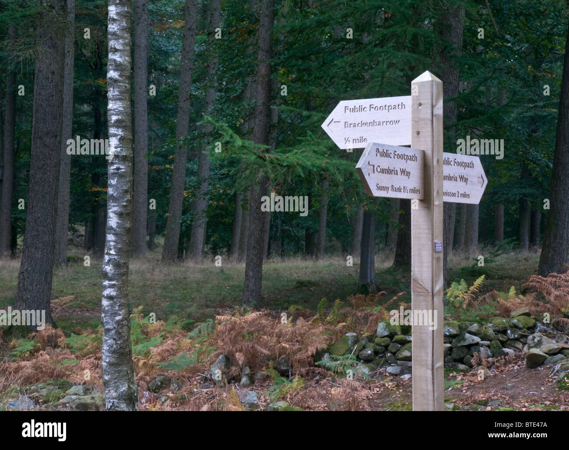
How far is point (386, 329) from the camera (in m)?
7.910
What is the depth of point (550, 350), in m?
6.832
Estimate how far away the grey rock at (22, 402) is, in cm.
638.7
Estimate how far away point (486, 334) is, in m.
7.426
